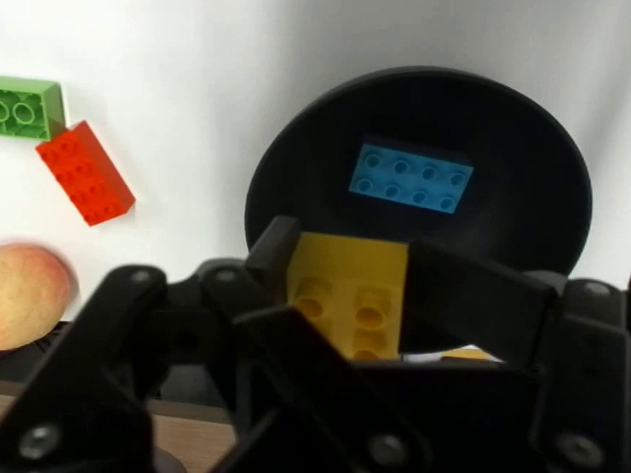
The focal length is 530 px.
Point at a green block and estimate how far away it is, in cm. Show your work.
Location: (4, 107)
Edges: (0, 135), (6, 77)
Span in pixels = √((6 − 0)² + (135 − 77)²) = 58 px
Actual span ≈ 3.7 cm
Distance from the camera = focal length × actual span / span in pixels = 530 × 3.7 / 58 = 33.8 cm
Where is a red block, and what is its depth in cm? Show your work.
Location: (88, 174)
Edges: (60, 134), (114, 218)
Span in pixels = √((114 − 60)² + (218 − 134)²) = 100 px
Actual span ≈ 6.4 cm
Distance from the camera = focal length × actual span / span in pixels = 530 × 6.4 / 100 = 33.9 cm
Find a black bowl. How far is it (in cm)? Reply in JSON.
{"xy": [284, 170], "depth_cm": 30.4}
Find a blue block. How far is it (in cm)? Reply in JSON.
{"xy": [410, 177], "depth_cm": 29.6}
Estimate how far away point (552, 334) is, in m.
0.096
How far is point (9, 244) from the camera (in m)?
0.385
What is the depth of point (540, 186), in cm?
27.9
